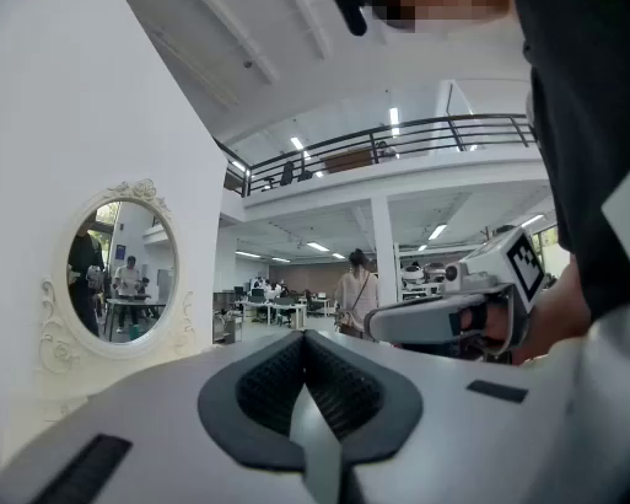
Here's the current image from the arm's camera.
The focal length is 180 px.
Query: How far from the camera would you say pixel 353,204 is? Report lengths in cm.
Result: 270.2 centimetres
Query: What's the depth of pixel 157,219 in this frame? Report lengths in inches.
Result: 26.1 inches
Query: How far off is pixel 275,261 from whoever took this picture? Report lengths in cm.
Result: 538.9 centimetres
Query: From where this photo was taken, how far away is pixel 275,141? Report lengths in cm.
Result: 436.3 centimetres
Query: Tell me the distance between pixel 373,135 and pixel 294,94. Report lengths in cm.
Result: 211.4 centimetres
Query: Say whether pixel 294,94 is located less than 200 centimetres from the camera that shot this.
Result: no
